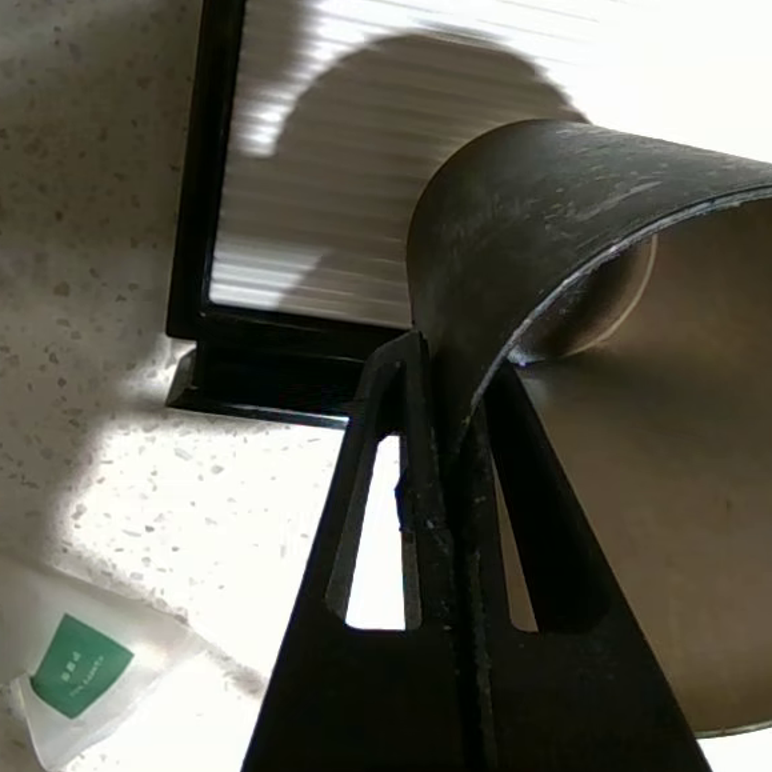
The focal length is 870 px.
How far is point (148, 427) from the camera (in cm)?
28.9
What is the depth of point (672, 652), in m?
0.153
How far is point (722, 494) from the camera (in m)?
0.172
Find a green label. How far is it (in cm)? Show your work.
Pixel: (88, 659)
Edge pixels: (56, 709), (100, 632)
Size in the image = √((100 - 56)² + (709 - 632)²) = 89 px
Physical size ≈ 2.7 cm
Depth = focal length × physical size / size in the image = 870 × 2.7 / 89 = 26.4 cm
